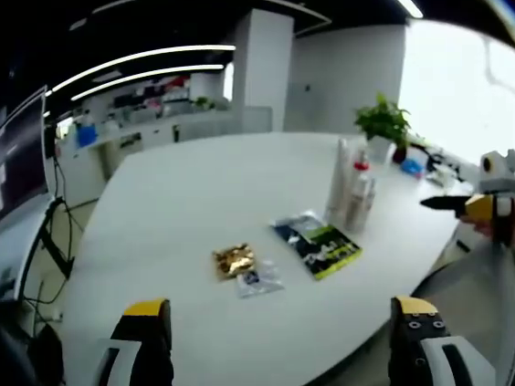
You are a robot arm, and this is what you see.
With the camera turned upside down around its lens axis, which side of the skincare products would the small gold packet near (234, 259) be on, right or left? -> right
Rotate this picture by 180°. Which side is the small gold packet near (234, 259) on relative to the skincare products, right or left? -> right
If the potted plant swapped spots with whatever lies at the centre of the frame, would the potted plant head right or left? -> left
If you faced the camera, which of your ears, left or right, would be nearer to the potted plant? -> left
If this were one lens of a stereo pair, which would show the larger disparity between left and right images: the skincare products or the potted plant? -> the skincare products
